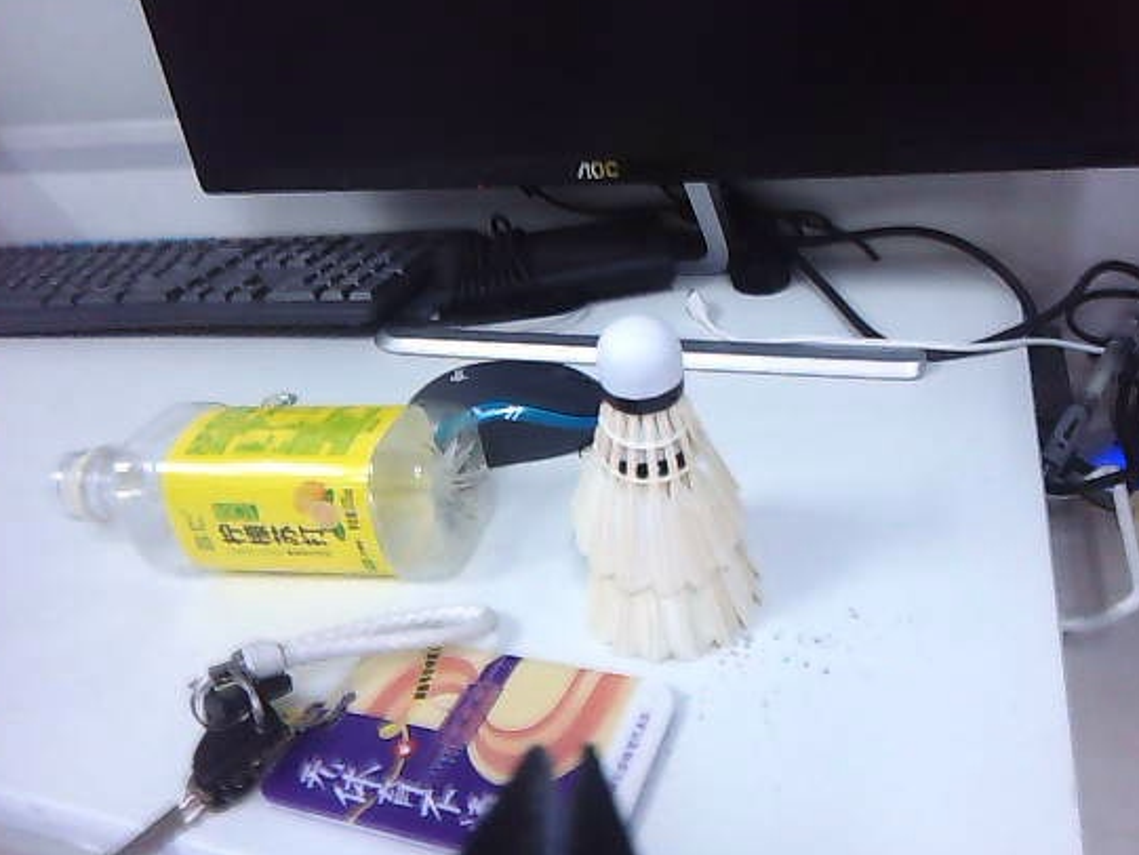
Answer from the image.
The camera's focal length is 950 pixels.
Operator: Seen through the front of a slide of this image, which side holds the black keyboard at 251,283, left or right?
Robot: left
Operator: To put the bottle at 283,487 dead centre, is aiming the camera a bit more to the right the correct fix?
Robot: no
